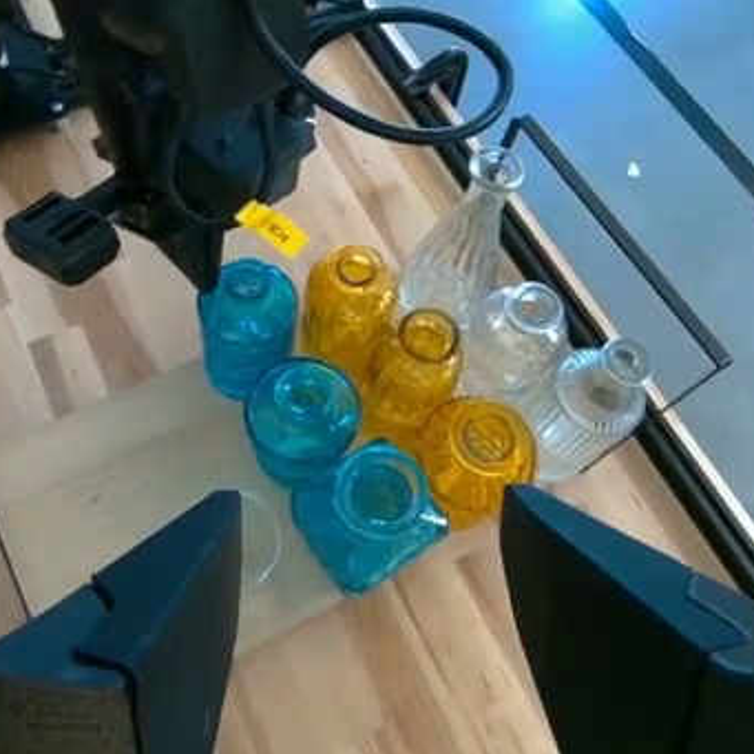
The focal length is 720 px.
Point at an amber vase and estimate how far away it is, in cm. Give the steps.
Location: (412, 374)
Opposite edges: (370, 362), (451, 389)
Size in pixels = √((451 - 370)² + (389 - 362)²) = 85 px
Physical size ≈ 5.3 cm
Distance from the camera = focal length × physical size / size in pixels = 720 × 5.3 / 85 = 44.9 cm
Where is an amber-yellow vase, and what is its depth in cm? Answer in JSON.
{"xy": [472, 449], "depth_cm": 40.2}
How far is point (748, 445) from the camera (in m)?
1.513
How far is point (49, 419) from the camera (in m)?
0.544
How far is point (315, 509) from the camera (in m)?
0.379
